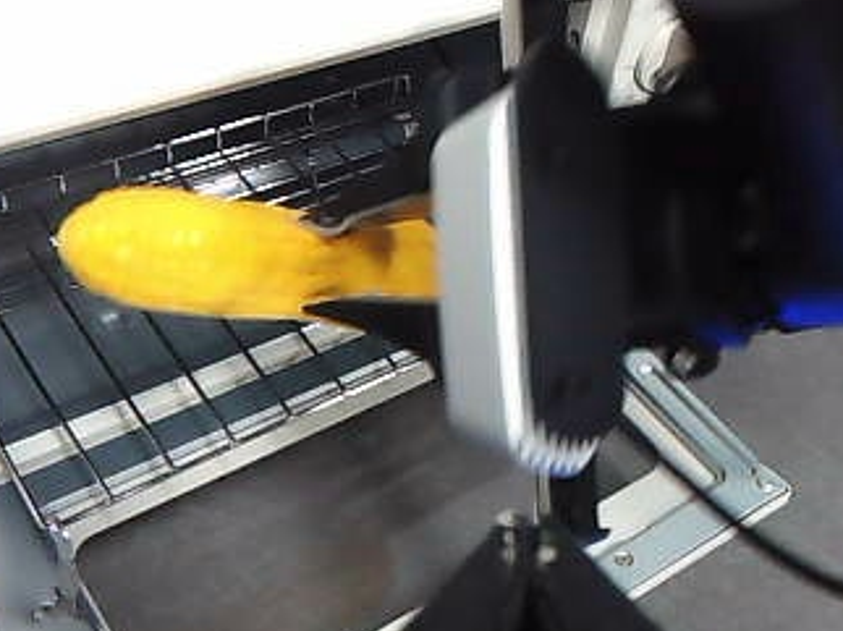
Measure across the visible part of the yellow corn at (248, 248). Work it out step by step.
Real span ~ 3.0 cm
Edges: (241, 315), (254, 203)
Span in pixels = sqrt((254 - 241)**2 + (315 - 203)**2) = 113 px
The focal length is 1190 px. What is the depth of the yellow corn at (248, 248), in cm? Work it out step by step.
Distance from the camera = focal length * real span / span in pixels = 1190 * 3.0 / 113 = 31.6 cm
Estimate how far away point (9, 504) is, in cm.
43.6
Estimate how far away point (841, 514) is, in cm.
54.6
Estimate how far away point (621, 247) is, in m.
0.250
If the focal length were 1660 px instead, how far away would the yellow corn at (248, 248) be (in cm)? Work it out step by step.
Distance from the camera = focal length * real span / span in pixels = 1660 * 3.0 / 113 = 44.1 cm
